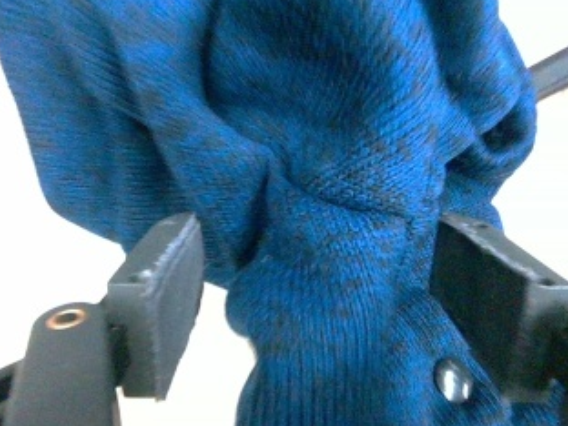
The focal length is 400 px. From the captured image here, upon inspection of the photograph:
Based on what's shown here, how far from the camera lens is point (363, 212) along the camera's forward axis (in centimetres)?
10.0

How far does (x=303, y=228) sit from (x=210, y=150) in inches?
1.24

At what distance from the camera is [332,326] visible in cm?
9.4

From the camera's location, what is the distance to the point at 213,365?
0.525 ft

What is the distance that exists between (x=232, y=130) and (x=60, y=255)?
0.342 ft

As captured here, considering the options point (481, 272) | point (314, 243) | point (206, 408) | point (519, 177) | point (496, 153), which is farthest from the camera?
point (519, 177)

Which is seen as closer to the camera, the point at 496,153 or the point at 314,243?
the point at 314,243

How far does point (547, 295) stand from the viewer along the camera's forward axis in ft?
0.212

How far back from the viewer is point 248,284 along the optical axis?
10.5 cm

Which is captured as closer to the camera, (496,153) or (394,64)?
(394,64)

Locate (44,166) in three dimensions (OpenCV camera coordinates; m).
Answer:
(-0.073, -0.014, 0.120)

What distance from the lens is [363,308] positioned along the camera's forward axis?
3.79 inches

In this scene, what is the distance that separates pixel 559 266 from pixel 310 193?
149 mm

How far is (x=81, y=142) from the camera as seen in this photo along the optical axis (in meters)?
0.119

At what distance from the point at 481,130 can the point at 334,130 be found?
48 mm

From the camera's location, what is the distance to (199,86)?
0.349 ft

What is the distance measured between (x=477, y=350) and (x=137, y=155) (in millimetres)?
101

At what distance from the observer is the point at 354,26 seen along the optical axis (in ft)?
0.293

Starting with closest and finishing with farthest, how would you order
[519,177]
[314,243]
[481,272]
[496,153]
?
[481,272]
[314,243]
[496,153]
[519,177]

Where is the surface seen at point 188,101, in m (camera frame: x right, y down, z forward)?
(-0.025, -0.029, 0.103)

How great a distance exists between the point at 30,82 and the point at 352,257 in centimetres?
10.3

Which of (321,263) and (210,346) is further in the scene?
(210,346)

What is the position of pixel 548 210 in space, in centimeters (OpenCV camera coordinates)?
(12.6, -0.1, 18.7)
